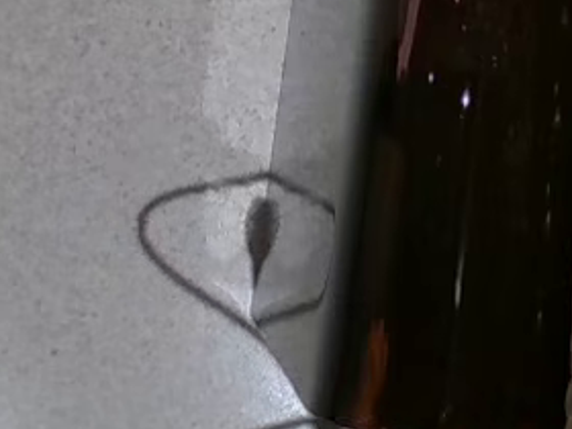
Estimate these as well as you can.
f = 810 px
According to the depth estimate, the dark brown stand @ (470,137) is 185 mm from the camera.
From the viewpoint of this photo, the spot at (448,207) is 188 mm away.
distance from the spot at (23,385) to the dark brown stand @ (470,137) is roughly 444 mm
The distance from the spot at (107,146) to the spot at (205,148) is 69 mm.
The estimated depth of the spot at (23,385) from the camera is 544 mm.
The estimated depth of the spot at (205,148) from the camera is 540 mm.
